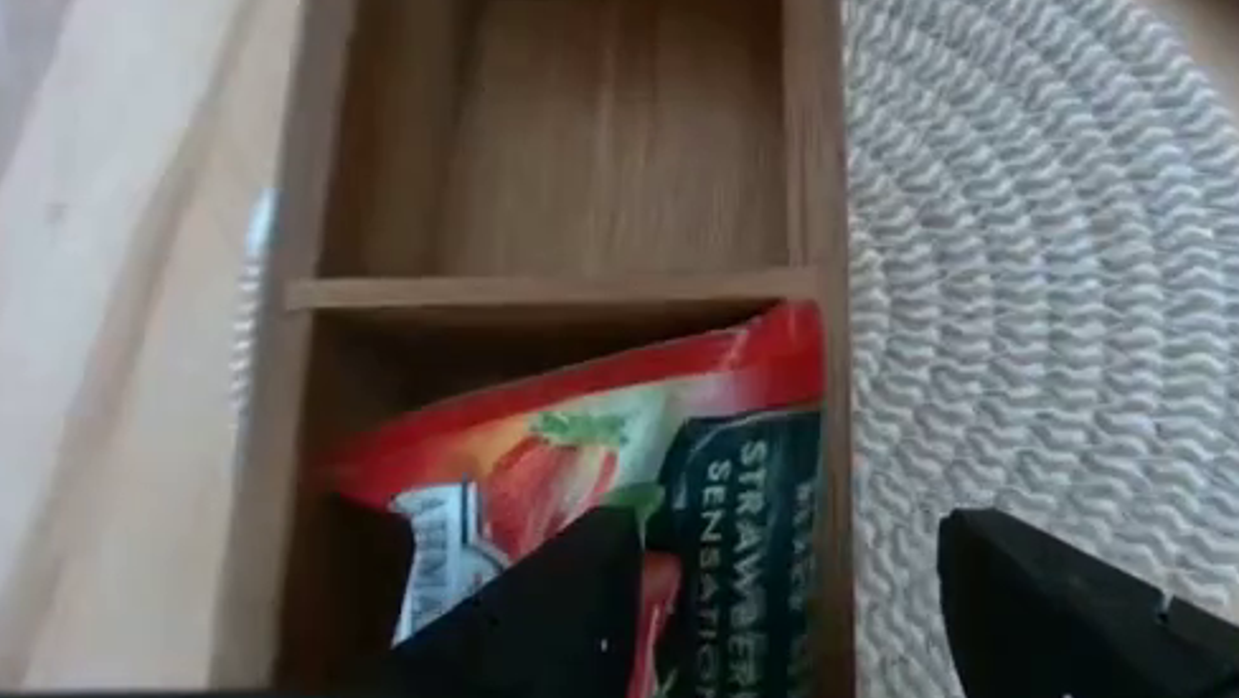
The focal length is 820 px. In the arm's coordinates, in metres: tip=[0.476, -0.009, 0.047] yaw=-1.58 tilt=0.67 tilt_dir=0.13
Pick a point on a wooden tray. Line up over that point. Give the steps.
Wooden tray: at (562, 199)
Where the gripper would land: (789, 524)
Gap right in the image ≈ -0.041 m
Gap up in the image ≈ 0.063 m
Image right, in the arm's axes = (cos(yaw), sin(yaw)) = (cos(-1.58), sin(-1.58)) = (-0.009, -1.000)
Image up, in the arm's axes = (-sin(yaw), cos(yaw)) = (1.000, -0.009)
Move = gap right × image right + gap up × image up = -0.041 × (-0.009, -1.000) + 0.063 × (1.000, -0.009) = (0.063, 0.040) m
Target = tip + move = (0.476, -0.009) + (0.063, 0.040) = (0.539, 0.031) m
Length of the move = √(0.063² + 0.040²) = 0.075 m
Lined up before moving (within 0.02 m)? 0.075 ≥ 0.02, so no
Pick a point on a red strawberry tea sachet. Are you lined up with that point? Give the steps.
Red strawberry tea sachet: at (669, 430)
Where the gripper would land: (789, 524)
Gap right in the image ≈ -0.015 m
Gap up in the image ≈ 0.010 m
Image right, in the arm's axes = (cos(yaw), sin(yaw)) = (cos(-1.58), sin(-1.58)) = (-0.009, -1.000)
Image up, in the arm's axes = (-sin(yaw), cos(yaw)) = (1.000, -0.009)
Move = gap right × image right + gap up × image up = -0.015 × (-0.009, -1.000) + 0.010 × (1.000, -0.009) = (0.010, 0.015) m
Target = tip + move = (0.476, -0.009) + (0.010, 0.015) = (0.486, 0.006) m
Length of the move = √(0.010² + 0.015²) = 0.018 m
Lined up (within 0.02 m)? 0.018 < 0.02, so yes
